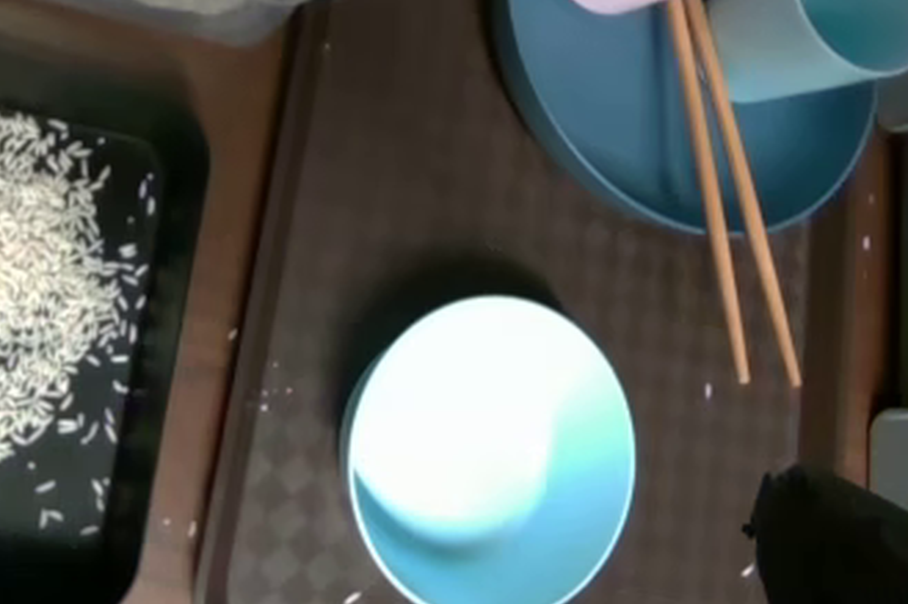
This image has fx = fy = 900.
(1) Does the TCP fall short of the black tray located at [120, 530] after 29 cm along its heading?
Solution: No
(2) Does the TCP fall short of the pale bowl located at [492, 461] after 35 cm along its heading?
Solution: No
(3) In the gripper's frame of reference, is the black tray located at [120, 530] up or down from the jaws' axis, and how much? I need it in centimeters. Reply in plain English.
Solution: Go 17.9 cm down.
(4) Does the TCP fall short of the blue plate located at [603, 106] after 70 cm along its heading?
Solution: No
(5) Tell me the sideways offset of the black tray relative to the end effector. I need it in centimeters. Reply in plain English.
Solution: From here, 7.7 cm to the left.
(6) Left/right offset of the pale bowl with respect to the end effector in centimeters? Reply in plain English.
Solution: Close to 6.8 cm to the right.
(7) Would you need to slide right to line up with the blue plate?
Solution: Yes
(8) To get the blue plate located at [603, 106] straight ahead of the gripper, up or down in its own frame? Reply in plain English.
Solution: It's down.
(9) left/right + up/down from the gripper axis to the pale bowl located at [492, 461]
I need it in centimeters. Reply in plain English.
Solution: Move 6.8 cm to the right and 19.1 cm down.
